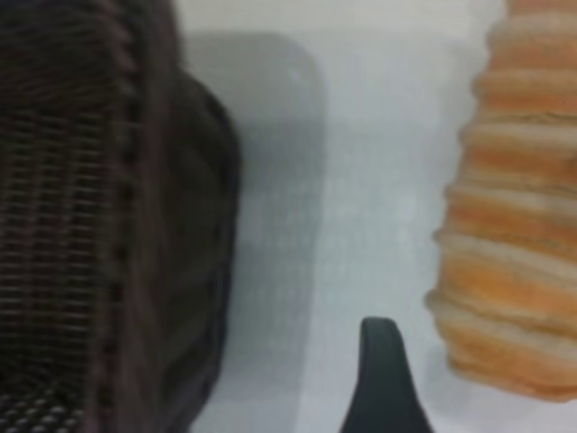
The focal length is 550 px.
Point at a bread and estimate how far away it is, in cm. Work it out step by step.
Position in the image: (501, 302)
Edges: (501, 23), (501, 387)
Size in pixels = 387 - 23 = 364 px
Physical size: about 10.8 cm
Distance = focal length * physical size / size in pixels = 550 * 10.8 / 364 = 16.3 cm
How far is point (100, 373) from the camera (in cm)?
13.6
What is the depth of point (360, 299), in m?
0.212
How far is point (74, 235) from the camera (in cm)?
25.9
